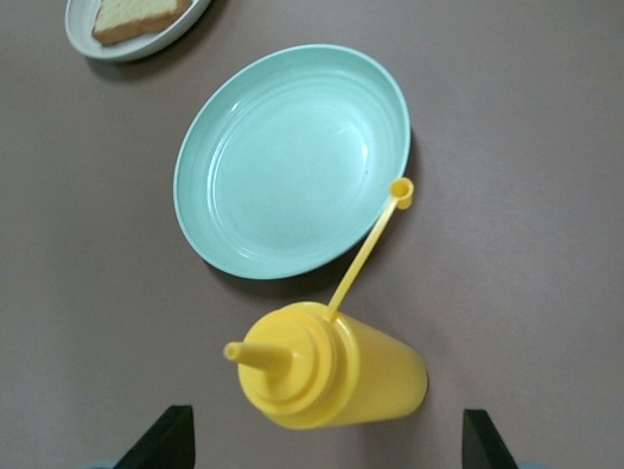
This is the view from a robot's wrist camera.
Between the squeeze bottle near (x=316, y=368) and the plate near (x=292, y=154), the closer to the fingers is the squeeze bottle.
